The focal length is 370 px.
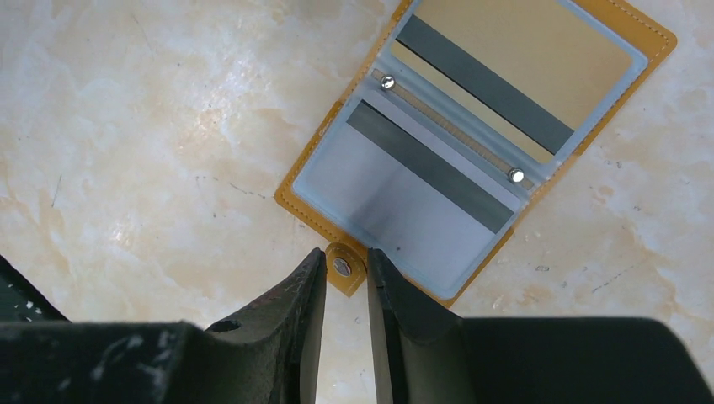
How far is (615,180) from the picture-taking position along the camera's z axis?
0.538ft

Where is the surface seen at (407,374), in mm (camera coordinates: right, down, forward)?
(8, 27, 57)

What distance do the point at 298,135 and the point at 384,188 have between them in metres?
0.051

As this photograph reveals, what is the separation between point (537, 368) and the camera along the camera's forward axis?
0.031m

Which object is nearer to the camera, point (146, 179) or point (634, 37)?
point (634, 37)

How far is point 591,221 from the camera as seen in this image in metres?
0.168

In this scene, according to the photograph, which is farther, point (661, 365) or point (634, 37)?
point (634, 37)

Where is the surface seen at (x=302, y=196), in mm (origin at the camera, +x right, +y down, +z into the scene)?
(-28, -4, 184)

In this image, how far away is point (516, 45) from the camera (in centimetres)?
15.3

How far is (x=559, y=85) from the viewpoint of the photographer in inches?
6.00

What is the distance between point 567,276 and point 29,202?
296mm

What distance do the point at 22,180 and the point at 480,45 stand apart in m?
0.256

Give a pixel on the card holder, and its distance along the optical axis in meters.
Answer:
(647, 37), 0.152 meters

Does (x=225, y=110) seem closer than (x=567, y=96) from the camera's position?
No

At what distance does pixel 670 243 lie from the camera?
0.165 m

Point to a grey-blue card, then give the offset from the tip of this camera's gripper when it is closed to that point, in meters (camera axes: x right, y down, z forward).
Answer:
(396, 202), offset (0.022, -0.021, 0.021)

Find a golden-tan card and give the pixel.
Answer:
(522, 50)

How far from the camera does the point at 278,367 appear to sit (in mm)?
60

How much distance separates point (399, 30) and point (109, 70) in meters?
0.151

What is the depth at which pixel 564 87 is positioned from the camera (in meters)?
0.152
